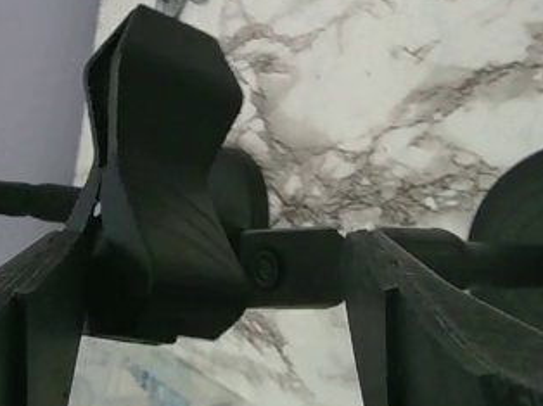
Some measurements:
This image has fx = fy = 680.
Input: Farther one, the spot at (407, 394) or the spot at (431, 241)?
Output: The spot at (431, 241)
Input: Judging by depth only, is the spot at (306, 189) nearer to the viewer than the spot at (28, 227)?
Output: Yes
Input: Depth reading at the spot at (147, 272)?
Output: 13.3 cm
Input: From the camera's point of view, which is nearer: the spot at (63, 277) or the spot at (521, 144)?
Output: The spot at (63, 277)
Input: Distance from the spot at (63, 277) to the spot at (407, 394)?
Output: 6.6 cm
